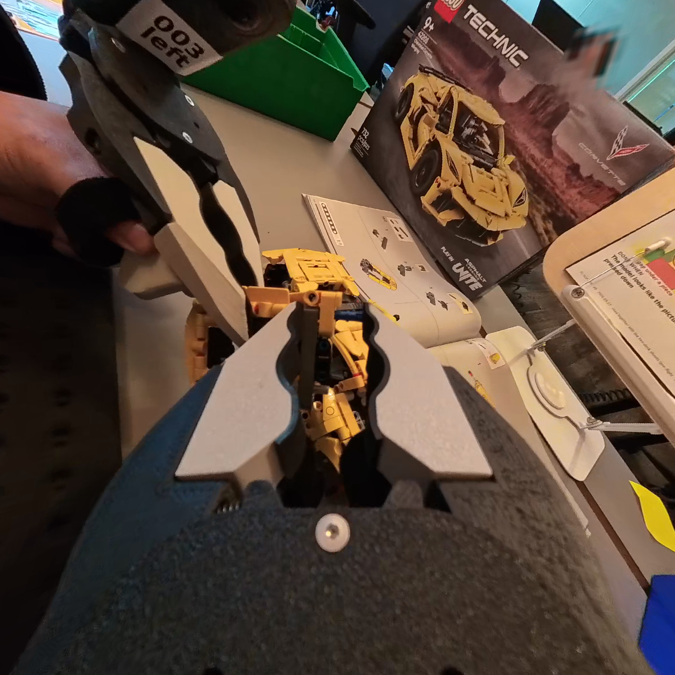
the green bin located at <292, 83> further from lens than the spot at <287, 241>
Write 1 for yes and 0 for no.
1
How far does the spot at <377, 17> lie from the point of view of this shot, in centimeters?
It's about 100.6 centimeters away.
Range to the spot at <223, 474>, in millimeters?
I'd say 63 millimeters.
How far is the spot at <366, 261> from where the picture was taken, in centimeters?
Around 39.1 centimeters.
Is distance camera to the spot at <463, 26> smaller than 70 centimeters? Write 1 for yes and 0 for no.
1
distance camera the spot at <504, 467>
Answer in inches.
That's 2.5 inches.
